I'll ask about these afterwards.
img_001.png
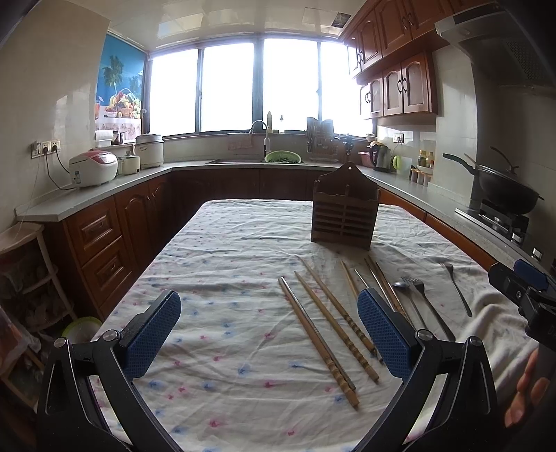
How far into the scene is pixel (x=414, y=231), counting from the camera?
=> Approx. 0.55 m
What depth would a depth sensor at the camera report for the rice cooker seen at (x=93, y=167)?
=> Approx. 0.90 m
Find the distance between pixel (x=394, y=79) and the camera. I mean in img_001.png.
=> Approx. 1.10 m
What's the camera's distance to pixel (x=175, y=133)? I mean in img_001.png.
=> Approx. 2.17 m
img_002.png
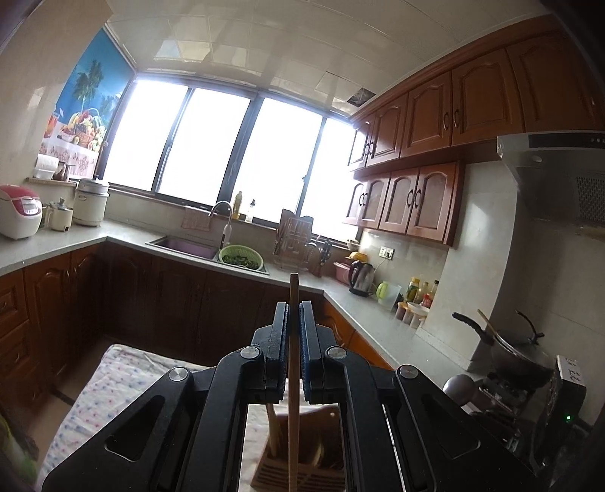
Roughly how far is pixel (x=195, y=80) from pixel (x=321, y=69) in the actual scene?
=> Approx. 1.24 m
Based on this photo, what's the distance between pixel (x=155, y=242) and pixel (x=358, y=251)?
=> Approx. 1.79 m
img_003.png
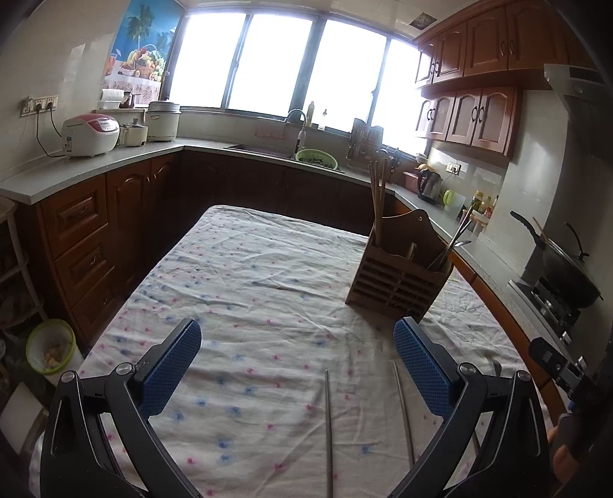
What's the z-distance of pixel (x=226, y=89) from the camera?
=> Approx. 1.77 m
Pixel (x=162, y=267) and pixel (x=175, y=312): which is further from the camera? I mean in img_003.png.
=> Pixel (x=162, y=267)
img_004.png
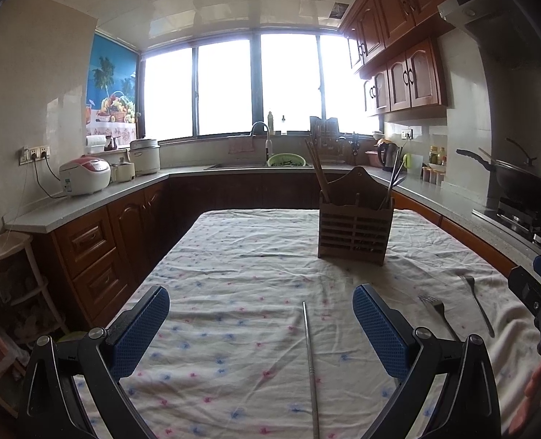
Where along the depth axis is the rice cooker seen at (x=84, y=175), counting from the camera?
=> Approx. 0.90 m
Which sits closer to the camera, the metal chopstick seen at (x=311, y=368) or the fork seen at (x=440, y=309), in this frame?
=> The metal chopstick
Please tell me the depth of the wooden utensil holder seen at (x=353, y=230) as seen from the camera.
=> Approx. 0.42 m
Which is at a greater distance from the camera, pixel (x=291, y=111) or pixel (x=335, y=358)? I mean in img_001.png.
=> Pixel (x=291, y=111)
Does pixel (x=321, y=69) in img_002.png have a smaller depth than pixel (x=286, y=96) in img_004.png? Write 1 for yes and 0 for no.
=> 1
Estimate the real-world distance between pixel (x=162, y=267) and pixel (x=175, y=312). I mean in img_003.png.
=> Approx. 0.11 m
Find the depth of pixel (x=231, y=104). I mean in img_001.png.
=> Approx. 2.06 m
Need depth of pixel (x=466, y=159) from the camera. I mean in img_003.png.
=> Approx. 1.36 m
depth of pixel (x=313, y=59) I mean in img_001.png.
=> Approx. 1.82 m
